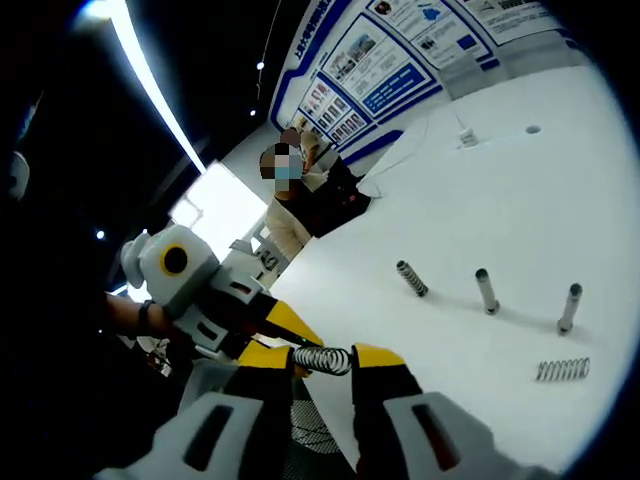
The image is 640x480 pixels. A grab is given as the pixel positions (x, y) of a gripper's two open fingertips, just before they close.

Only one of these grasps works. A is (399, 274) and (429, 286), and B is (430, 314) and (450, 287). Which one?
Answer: A

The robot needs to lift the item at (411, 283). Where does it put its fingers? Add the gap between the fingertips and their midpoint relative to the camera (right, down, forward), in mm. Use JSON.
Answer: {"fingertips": [[401, 289], [425, 271]], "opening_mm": 35, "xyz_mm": [105, 39, 229]}

